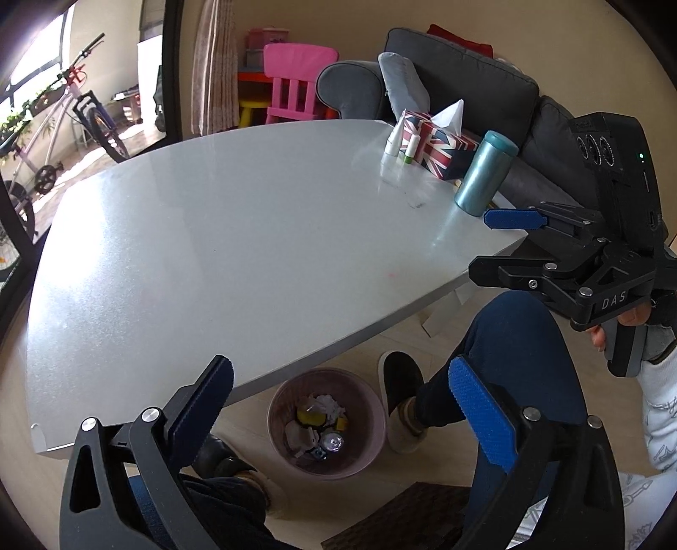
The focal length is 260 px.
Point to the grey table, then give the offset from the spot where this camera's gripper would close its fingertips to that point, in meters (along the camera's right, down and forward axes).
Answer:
(220, 237), offset (-0.147, -0.095, 0.156)

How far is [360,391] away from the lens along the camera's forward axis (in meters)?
0.474

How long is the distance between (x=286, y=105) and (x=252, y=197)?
1077 mm

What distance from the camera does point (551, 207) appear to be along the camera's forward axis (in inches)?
6.33

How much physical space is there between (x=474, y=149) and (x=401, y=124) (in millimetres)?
171

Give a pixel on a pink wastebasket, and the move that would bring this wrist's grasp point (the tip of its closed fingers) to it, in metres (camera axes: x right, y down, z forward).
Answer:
(372, 406), offset (0.059, 0.194, 0.328)

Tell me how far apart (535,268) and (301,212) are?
0.291 meters

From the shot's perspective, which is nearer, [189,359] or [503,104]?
[189,359]

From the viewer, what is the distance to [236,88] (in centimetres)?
101.8

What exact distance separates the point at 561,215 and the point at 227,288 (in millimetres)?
314

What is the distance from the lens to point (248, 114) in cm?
118.9

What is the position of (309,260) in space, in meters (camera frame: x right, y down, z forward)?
(-0.037, -0.030, 0.291)

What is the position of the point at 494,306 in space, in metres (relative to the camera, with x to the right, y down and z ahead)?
(0.188, 0.024, 0.282)

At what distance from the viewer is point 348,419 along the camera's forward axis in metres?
0.571

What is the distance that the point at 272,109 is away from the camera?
3.472 feet

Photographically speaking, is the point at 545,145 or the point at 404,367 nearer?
the point at 404,367

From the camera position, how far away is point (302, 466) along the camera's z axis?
1.564 feet

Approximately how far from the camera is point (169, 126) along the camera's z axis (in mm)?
1054

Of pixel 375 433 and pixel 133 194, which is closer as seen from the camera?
pixel 133 194

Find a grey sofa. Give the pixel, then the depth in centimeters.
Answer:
(466,81), 80.8 centimeters
